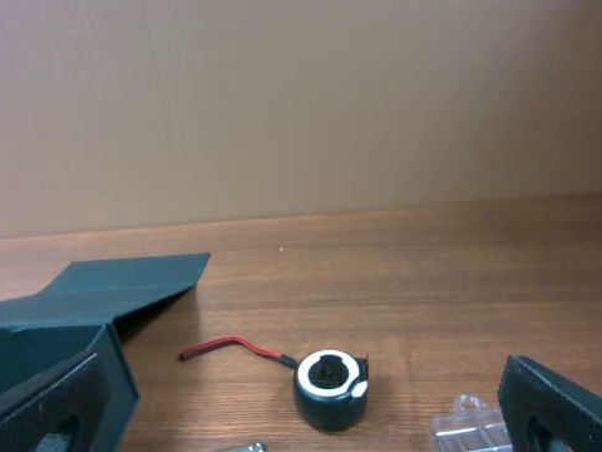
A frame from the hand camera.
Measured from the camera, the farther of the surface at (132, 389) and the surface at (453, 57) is the surface at (453, 57).
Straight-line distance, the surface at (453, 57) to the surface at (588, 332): 14 inches.
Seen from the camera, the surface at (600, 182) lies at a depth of 24 inches.
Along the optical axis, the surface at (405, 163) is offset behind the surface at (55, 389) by 21 inches.
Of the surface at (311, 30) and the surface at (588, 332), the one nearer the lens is the surface at (588, 332).
